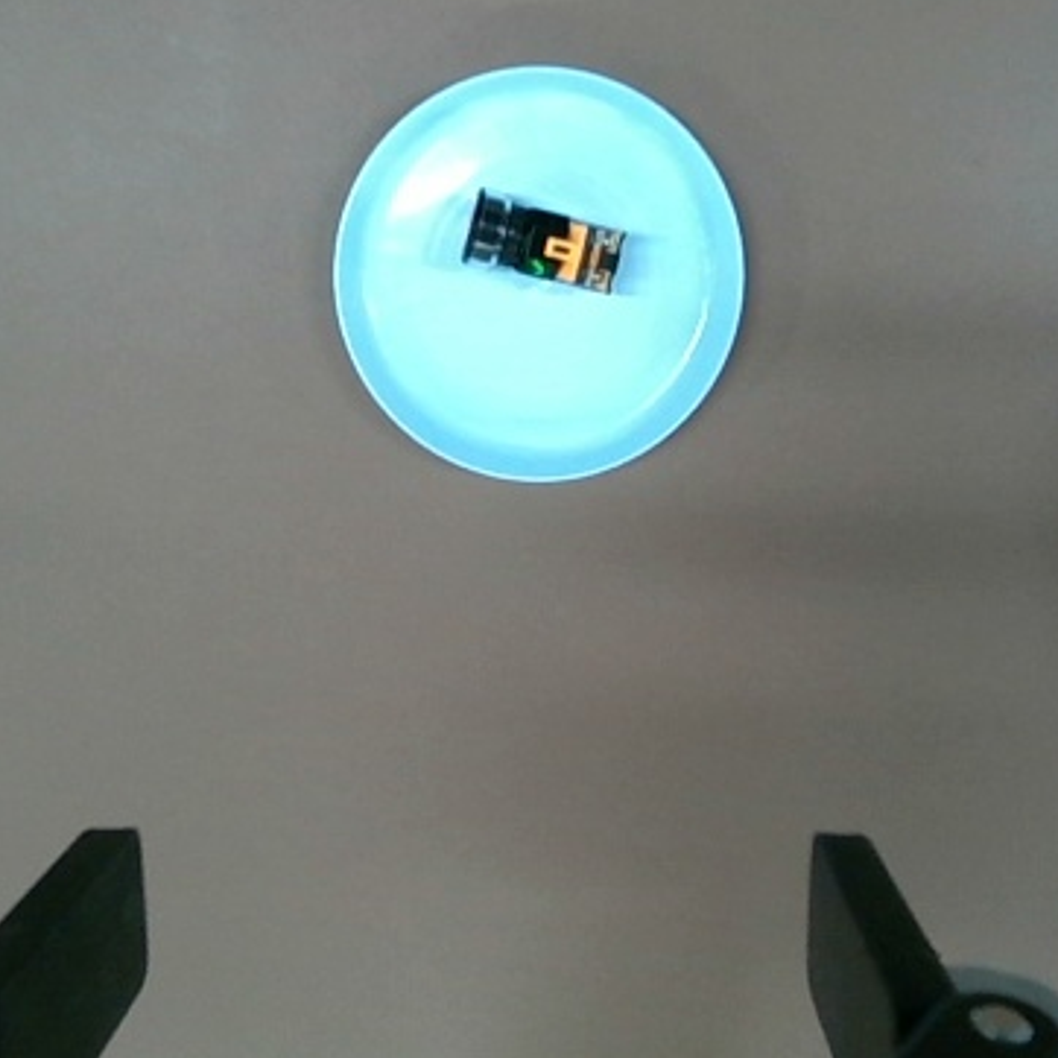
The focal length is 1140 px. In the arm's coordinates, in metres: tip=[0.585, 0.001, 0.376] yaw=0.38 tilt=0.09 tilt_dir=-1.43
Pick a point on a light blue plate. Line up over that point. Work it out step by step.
Light blue plate: pixel (515, 375)
Going straight down, the gripper lands at: (542, 459)
Offset right in the image ≈ -0.011 m
Offset up in the image ≈ 0.039 m
Image right, in the arm's axes = (cos(yaw), sin(yaw)) = (cos(0.38), sin(0.38)) = (0.929, 0.371)
Image up, in the arm's axes = (-sin(yaw), cos(yaw)) = (-0.371, 0.929)
Move = offset right × image right + offset up × image up = -0.011 × (0.929, 0.371) + 0.039 × (-0.371, 0.929) = (-0.025, 0.032) m
Target = tip + move = (0.585, 0.001) + (-0.025, 0.032) = (0.560, 0.033) m
Length of the move = √((-0.025)² + 0.032²) = 0.041 m
Already lined up (within 0.02 m)? 0.041 ≥ 0.02, so no
